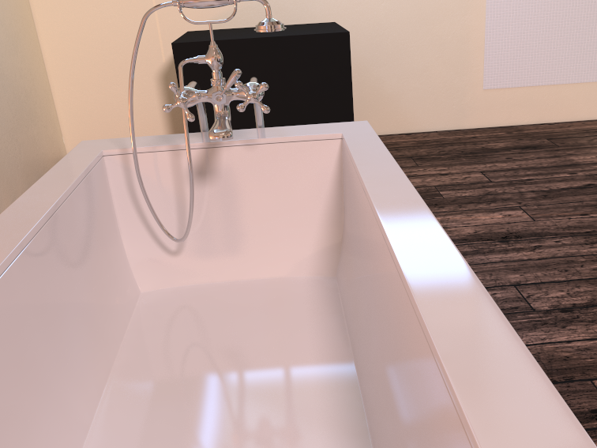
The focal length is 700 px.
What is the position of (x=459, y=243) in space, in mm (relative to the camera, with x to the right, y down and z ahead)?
(657, 81, 2836)

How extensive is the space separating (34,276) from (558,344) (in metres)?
1.48

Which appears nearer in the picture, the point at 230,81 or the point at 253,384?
the point at 253,384

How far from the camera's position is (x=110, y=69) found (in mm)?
4633

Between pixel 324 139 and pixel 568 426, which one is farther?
pixel 324 139

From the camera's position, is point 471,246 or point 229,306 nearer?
point 229,306

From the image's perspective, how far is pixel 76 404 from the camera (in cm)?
130

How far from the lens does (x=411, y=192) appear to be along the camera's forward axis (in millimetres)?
1323

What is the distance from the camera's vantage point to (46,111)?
4519 mm

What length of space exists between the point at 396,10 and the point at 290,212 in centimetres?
306

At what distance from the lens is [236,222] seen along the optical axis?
190 centimetres

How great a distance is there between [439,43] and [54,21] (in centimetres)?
245

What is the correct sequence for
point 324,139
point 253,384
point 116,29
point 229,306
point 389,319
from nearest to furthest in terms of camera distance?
point 389,319
point 253,384
point 229,306
point 324,139
point 116,29

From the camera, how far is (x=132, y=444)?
125 cm

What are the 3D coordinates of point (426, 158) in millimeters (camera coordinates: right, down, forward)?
(760, -389, 4171)

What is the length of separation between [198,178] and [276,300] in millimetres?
392

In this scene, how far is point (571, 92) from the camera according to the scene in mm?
4797

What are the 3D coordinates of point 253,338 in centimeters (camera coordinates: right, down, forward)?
(-10, 26, 159)

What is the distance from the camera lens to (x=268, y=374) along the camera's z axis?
56.6 inches

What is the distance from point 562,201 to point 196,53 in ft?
6.27

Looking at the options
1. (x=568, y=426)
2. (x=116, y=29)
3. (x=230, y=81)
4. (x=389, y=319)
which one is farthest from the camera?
(x=116, y=29)

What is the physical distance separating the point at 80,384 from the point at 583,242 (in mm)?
2105

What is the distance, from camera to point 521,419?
0.63 meters
